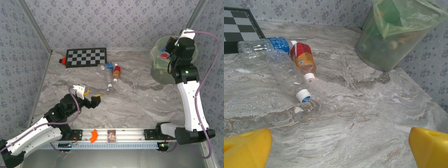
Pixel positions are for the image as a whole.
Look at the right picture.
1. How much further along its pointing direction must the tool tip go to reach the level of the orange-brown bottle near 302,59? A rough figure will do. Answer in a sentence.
The orange-brown bottle near 302,59 is 0.31m ahead.
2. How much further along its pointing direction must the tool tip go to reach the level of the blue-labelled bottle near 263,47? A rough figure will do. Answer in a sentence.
The blue-labelled bottle near 263,47 is 0.30m ahead.
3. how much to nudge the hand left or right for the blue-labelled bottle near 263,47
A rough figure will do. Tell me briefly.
Roughly 0.20m left.
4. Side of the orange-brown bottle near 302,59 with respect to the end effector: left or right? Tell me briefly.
From what I can see, left.
